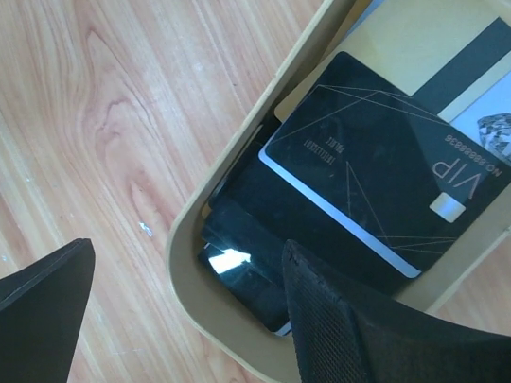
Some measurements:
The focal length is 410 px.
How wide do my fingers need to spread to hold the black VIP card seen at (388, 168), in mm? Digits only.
57
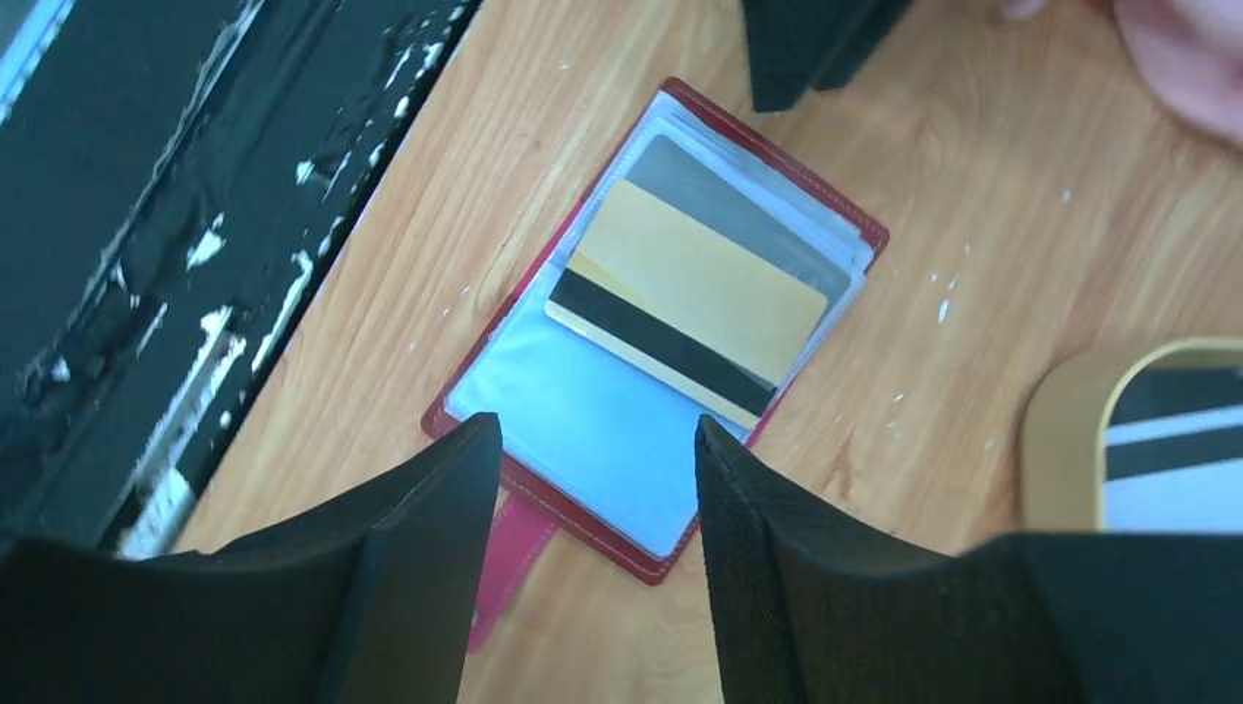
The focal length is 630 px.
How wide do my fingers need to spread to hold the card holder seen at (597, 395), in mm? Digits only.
99
